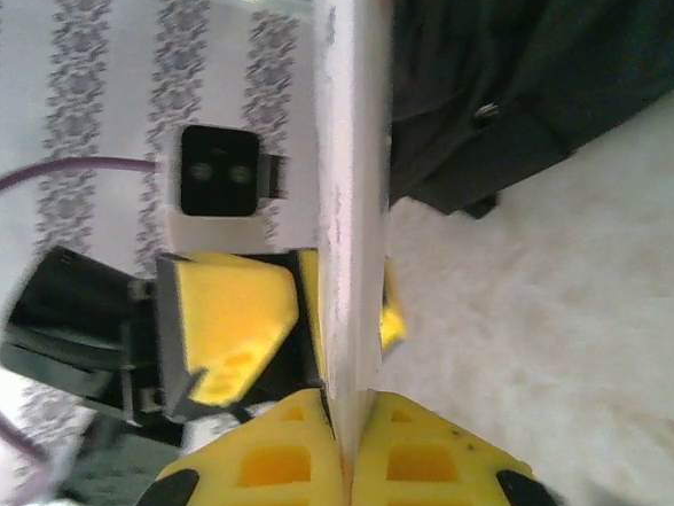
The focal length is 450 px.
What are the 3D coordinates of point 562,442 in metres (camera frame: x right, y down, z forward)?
(0.155, 0.131, 0.306)

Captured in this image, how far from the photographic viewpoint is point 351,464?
67mm

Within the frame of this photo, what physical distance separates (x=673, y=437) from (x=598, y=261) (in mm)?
108

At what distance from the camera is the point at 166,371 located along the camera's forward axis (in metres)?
0.152

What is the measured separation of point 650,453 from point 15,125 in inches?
31.16

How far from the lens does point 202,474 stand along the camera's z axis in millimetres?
63

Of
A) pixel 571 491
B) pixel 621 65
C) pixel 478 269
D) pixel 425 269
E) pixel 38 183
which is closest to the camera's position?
pixel 621 65

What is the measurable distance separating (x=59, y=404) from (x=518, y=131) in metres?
0.715

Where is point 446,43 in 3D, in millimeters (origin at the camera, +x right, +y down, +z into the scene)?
(69, -133, 281)

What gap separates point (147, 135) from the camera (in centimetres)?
67.5

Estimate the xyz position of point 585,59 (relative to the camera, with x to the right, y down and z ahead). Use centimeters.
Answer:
(13.1, -10.2, 23.2)

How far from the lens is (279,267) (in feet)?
0.443

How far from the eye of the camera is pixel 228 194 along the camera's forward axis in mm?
213

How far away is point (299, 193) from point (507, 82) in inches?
20.36

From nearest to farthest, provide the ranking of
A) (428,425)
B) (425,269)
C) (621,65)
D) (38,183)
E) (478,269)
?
(428,425)
(621,65)
(478,269)
(425,269)
(38,183)

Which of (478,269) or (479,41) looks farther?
(478,269)

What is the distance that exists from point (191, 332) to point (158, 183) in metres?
0.609

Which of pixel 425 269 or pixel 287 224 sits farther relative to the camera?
pixel 287 224

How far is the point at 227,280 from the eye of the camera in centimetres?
13.4

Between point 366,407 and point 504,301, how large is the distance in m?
0.339

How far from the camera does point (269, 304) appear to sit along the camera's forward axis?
13.1cm

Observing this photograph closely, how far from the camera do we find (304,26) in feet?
2.339

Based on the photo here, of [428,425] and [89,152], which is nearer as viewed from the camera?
[428,425]
